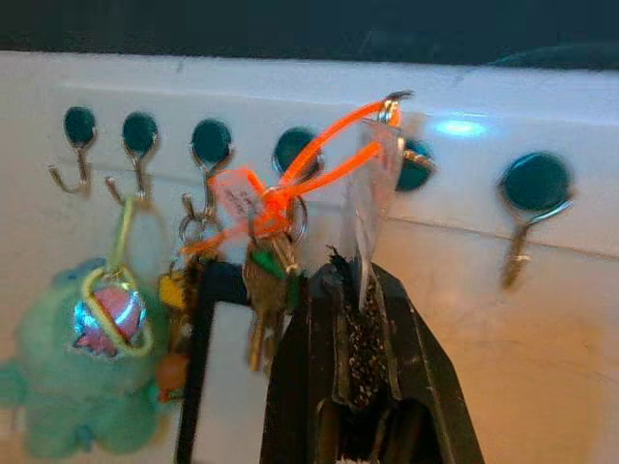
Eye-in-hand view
<question>Give an estimate of the distance between the keys at (266, 256) and the surface at (168, 261). No need to be exact.</question>
<answer>3 inches</answer>
<question>distance camera the keys at (266, 256)
(A) 21 inches
(B) 13 inches
(C) 5 inches
(D) 8 inches</question>
<answer>C</answer>
<question>How far is the surface at (430, 36) to the surface at (134, 153)?
(A) 10 inches
(B) 20 inches
(C) 5 inches
(D) 3 inches</question>
<answer>C</answer>
<question>Between the surface at (209, 268) and the surface at (168, 261), which is at greater depth?
(A) the surface at (209, 268)
(B) the surface at (168, 261)</question>
<answer>B</answer>
<question>How far does the camera sit from the surface at (394, 44)?
(A) 5 inches
(B) 9 inches</question>
<answer>A</answer>
<question>Can you tell me whether the surface at (430, 36) or the surface at (134, 153) is closer to the camera?
(A) the surface at (430, 36)
(B) the surface at (134, 153)</question>
<answer>A</answer>
